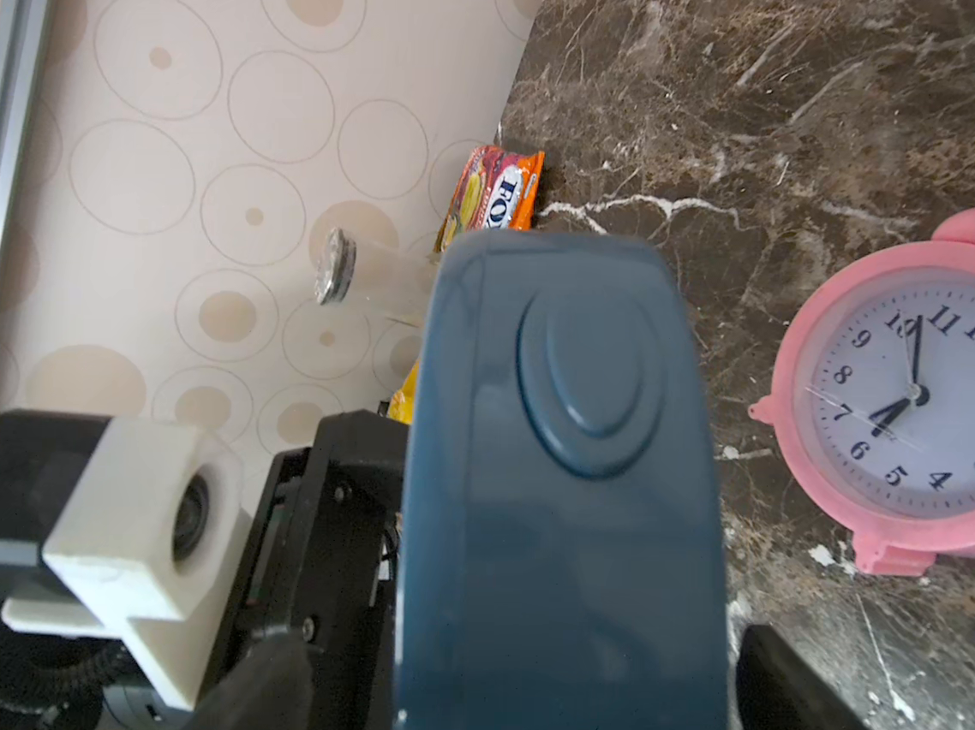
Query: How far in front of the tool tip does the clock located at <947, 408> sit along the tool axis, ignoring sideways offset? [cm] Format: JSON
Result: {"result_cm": 11.3}
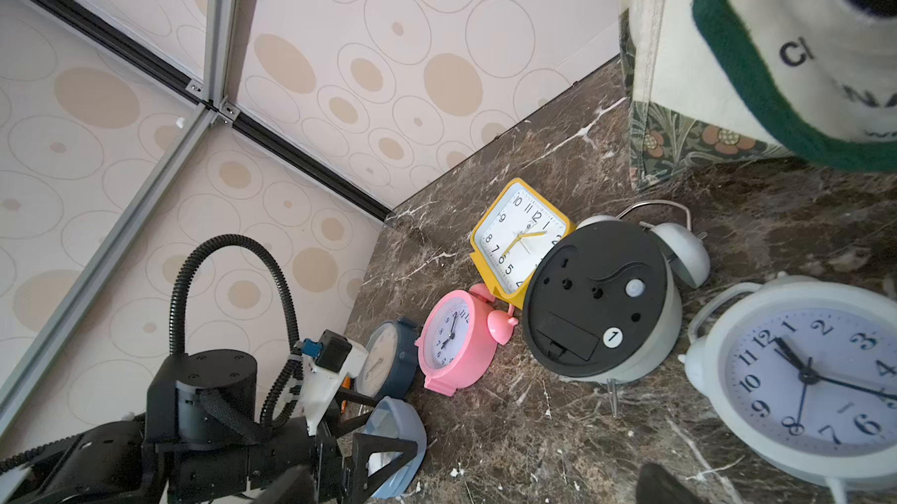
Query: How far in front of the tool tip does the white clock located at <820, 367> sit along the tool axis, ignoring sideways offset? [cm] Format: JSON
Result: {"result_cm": 6.7}
